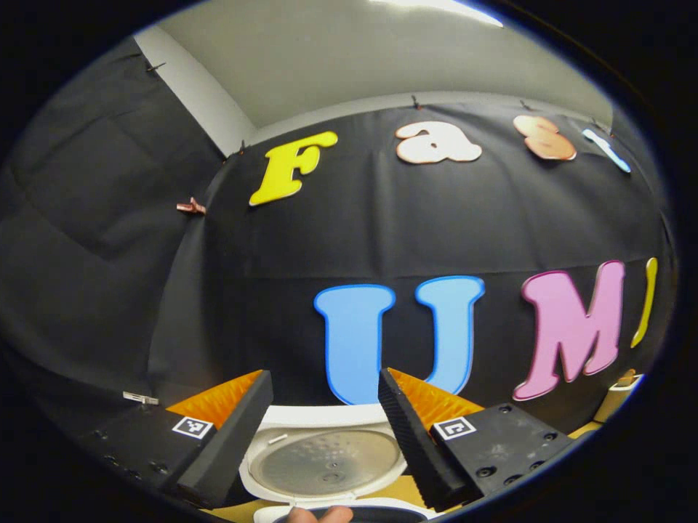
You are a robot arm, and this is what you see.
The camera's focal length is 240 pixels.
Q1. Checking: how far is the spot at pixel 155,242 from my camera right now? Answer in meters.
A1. 0.542 m

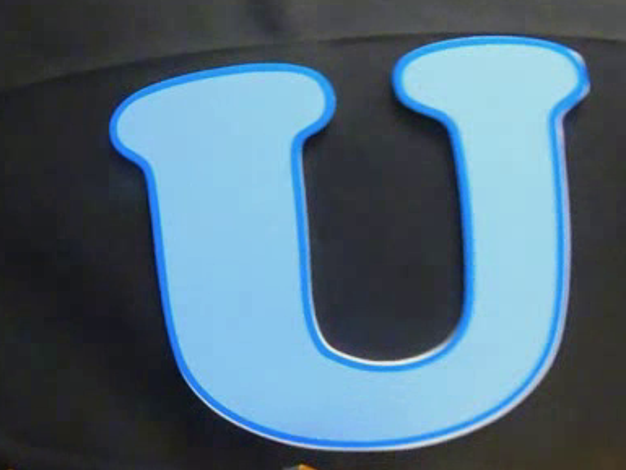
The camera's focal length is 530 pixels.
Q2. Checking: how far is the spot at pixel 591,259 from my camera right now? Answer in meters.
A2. 0.326 m

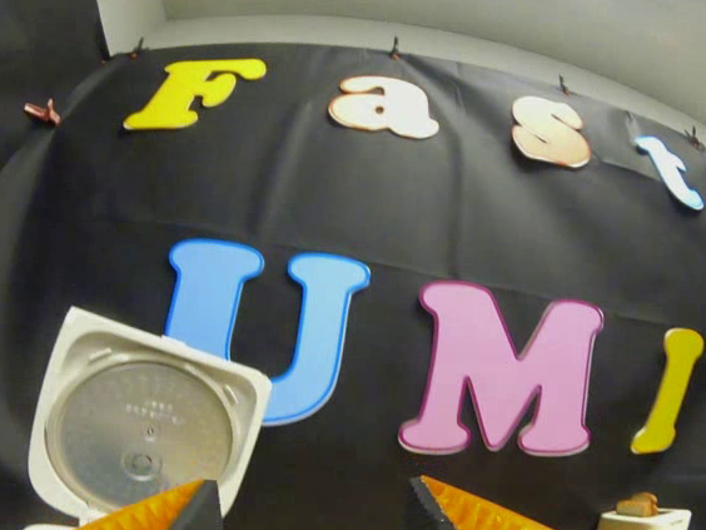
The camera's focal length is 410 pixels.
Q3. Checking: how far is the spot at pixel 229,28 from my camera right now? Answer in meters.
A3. 1.225 m

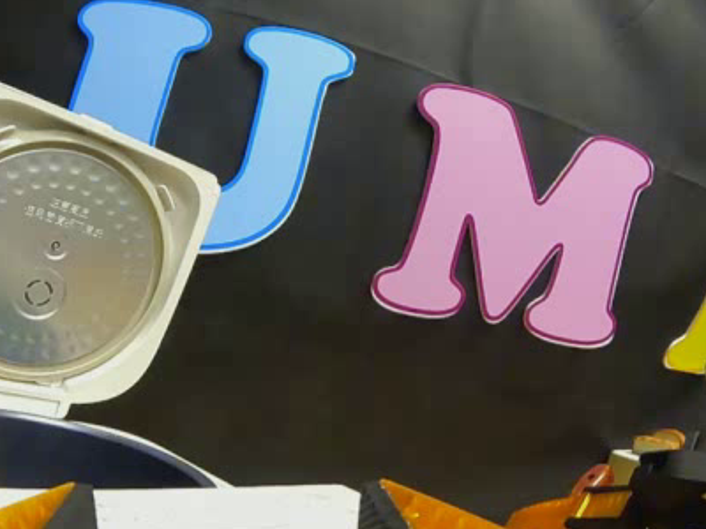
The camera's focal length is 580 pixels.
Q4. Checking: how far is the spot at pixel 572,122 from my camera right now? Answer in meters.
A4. 0.692 m

